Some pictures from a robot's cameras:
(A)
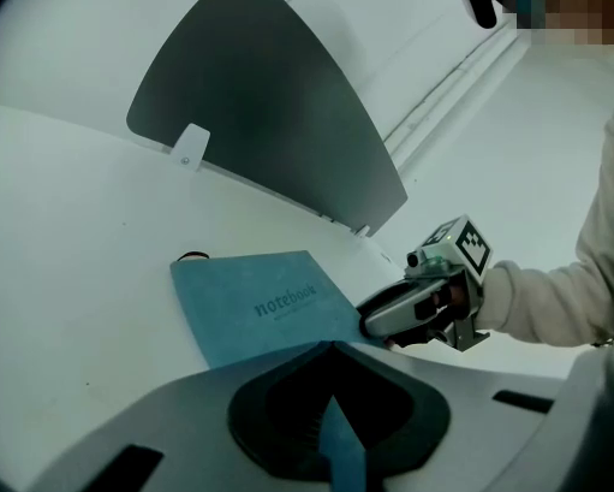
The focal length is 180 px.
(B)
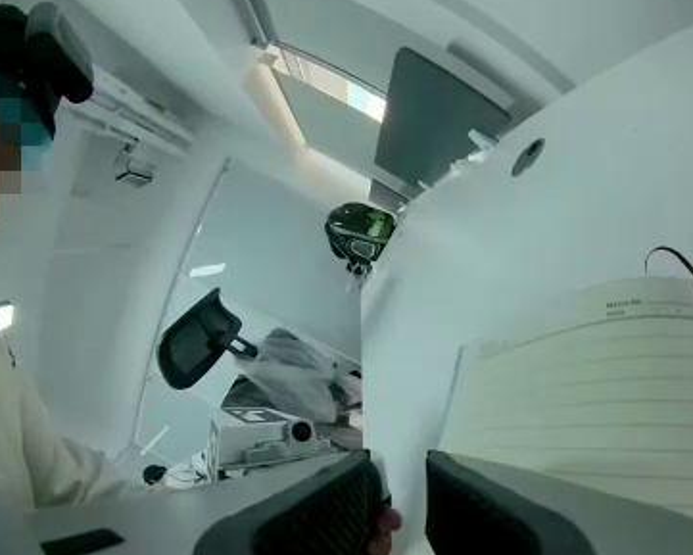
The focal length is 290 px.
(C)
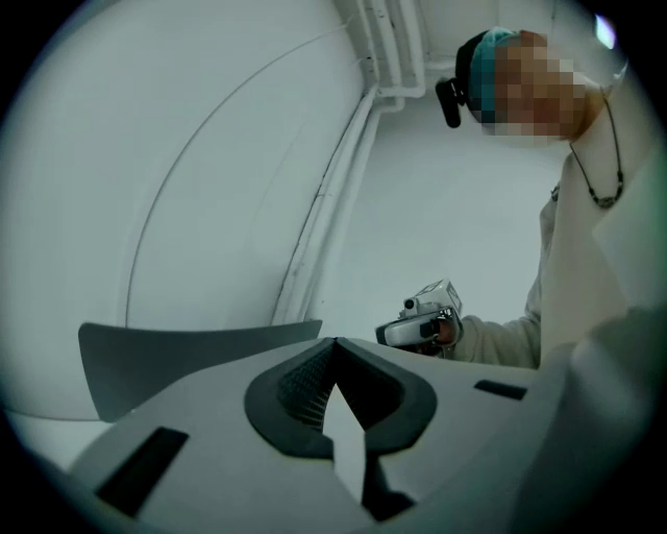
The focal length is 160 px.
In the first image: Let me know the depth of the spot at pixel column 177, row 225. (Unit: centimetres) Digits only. 15.0
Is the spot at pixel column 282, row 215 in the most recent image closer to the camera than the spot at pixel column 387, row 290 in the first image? nope
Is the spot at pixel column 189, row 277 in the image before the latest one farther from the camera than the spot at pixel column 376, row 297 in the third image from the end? yep
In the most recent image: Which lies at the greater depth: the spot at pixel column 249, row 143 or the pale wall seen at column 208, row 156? spot at pixel column 249, row 143
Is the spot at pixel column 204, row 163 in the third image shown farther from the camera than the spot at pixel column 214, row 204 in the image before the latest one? nope
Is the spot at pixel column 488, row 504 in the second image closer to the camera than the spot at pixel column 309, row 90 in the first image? yep
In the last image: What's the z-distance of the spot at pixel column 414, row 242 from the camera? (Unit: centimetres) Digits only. 95.1
